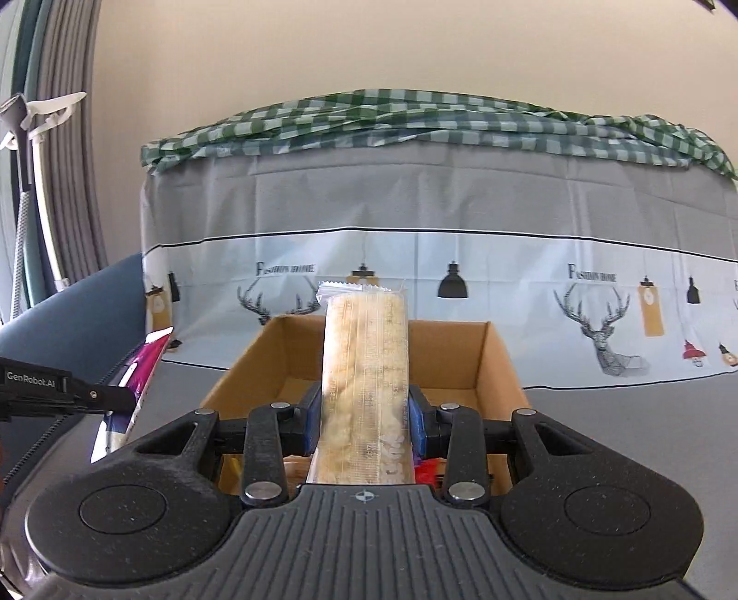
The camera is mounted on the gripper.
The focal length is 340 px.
front-most of the green checked cloth @ [414, 124], the pouch @ [143, 373]: pouch
distance from camera to the spot at [368, 357] (mm): 141
depth at the spot at [621, 345] (mm): 538
